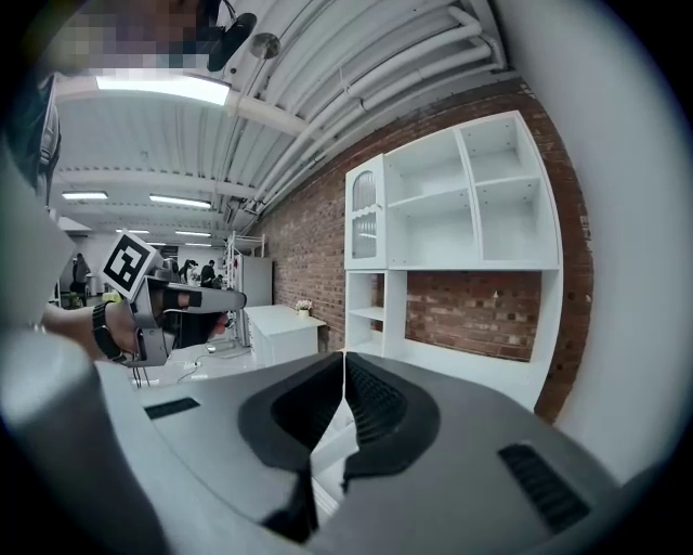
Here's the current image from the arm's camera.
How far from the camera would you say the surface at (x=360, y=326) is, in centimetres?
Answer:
102.7 centimetres
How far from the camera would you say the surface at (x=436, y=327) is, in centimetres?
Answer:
85.2 centimetres
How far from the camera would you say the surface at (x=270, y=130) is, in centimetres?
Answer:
146.1 centimetres
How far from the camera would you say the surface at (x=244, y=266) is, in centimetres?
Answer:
233.9 centimetres
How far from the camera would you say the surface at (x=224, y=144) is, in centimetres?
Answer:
152.2 centimetres
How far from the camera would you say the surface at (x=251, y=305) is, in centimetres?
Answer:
237.5 centimetres
